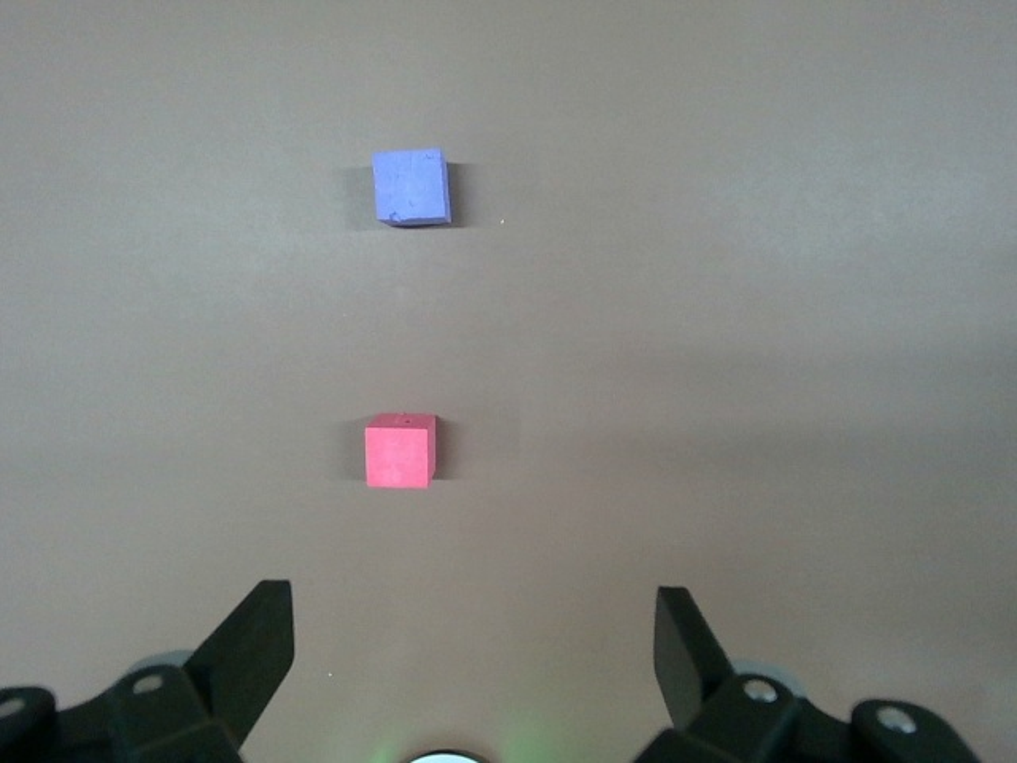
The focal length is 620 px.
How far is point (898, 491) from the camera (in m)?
0.66
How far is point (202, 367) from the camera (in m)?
0.63
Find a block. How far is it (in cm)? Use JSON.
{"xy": [410, 178], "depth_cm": 54.2}
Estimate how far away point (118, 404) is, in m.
0.64
